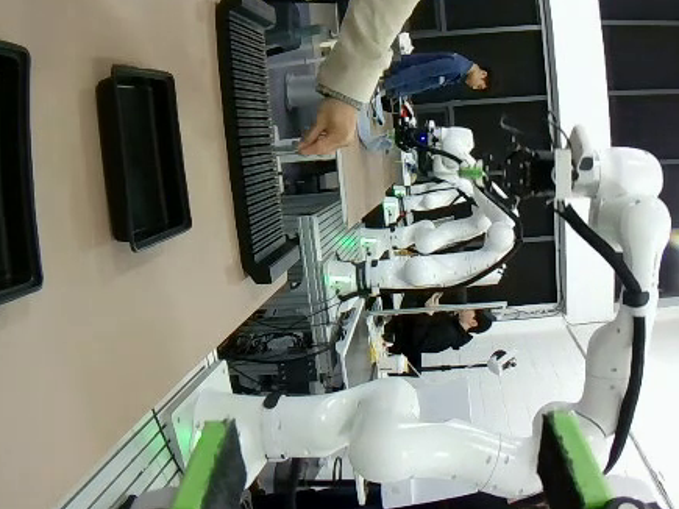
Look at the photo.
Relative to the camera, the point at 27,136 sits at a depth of 38.8 cm.
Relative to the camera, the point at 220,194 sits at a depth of 85.4 cm.
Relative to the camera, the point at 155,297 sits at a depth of 63.8 cm.
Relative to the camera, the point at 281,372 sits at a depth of 231.4 cm.
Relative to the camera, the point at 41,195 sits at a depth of 44.6 cm.
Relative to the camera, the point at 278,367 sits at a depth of 234.5 cm.
